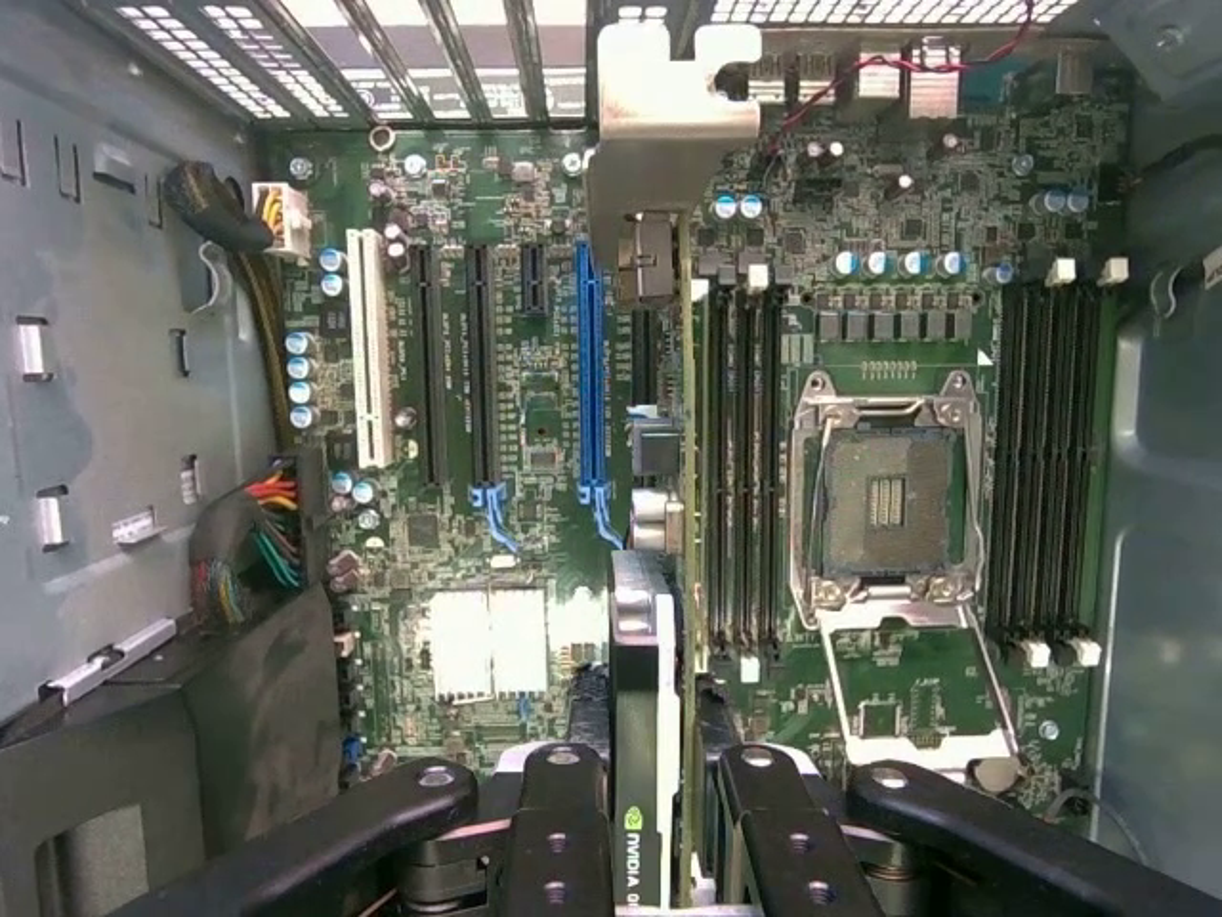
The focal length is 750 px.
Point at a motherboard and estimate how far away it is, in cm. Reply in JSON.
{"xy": [468, 371], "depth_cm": 28.6}
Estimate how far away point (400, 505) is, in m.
0.292
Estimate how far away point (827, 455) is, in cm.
29.4
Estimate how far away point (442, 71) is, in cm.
22.6
